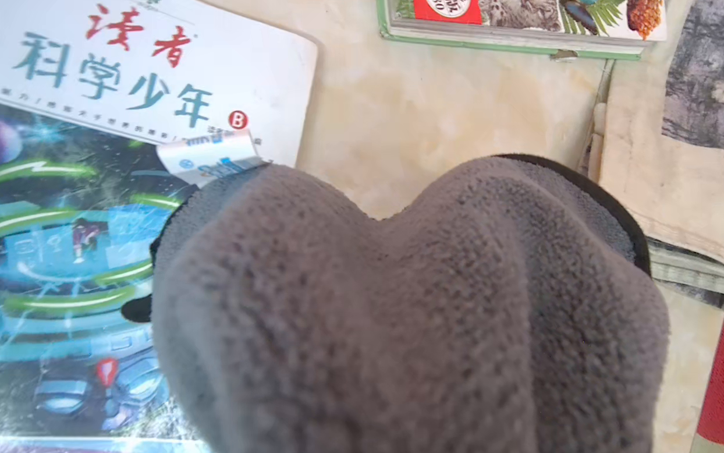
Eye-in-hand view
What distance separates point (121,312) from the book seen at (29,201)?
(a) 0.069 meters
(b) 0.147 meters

a

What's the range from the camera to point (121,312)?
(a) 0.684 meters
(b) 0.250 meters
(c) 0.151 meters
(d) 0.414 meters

b

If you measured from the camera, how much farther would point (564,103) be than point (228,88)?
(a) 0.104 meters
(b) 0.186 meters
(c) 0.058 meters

c

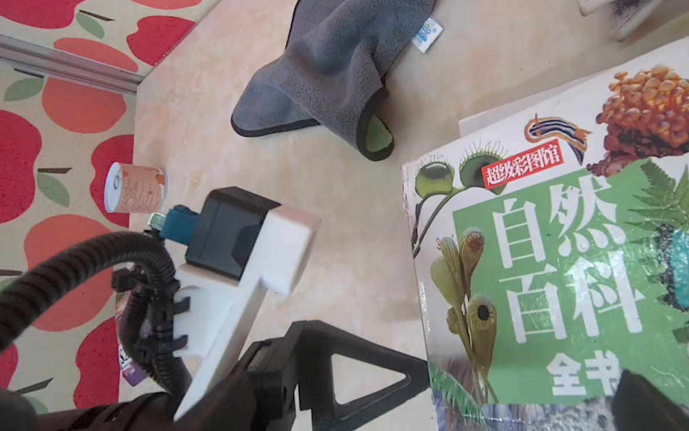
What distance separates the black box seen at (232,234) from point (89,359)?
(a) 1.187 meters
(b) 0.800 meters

b

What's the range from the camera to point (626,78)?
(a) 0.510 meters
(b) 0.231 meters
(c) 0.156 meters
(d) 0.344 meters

c

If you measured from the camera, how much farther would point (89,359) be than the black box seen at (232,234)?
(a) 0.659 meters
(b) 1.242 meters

a

